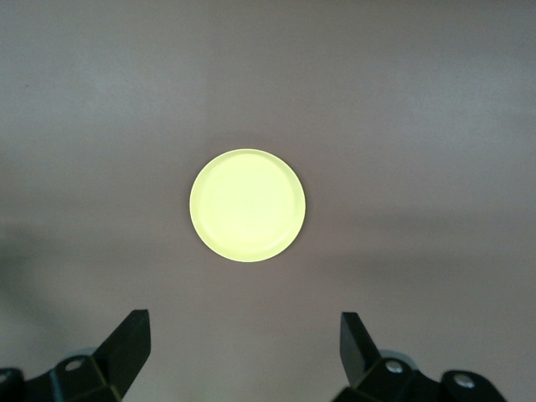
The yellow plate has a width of 7.3 inches.
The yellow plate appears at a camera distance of 20.8 inches.
